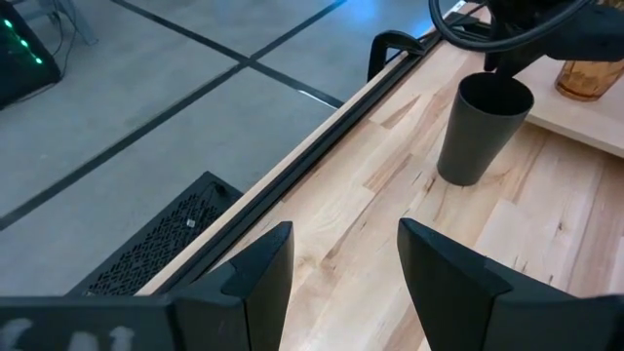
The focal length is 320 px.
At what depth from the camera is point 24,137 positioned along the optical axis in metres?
1.799

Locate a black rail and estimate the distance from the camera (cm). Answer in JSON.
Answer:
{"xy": [322, 146], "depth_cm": 46.2}

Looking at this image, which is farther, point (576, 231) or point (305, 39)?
point (305, 39)

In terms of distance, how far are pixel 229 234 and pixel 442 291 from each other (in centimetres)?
33.9

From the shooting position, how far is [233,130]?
69.02 inches

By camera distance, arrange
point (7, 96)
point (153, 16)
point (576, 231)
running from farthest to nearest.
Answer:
1. point (153, 16)
2. point (7, 96)
3. point (576, 231)

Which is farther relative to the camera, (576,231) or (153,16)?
(153,16)

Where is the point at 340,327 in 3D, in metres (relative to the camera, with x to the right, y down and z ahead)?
(0.026, 0.152, 0.323)

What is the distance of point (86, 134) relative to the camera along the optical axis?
5.902 feet

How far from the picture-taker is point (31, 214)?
147.4 cm

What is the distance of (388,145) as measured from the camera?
0.477m

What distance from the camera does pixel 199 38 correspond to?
2.389 meters

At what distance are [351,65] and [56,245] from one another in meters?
1.866

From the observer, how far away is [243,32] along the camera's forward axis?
2410 mm

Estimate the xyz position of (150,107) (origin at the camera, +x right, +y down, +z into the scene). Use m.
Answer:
(-1.002, -0.435, 1.913)

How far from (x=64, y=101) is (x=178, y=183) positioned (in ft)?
3.784

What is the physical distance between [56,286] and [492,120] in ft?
5.308

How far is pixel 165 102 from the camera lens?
1.932 meters
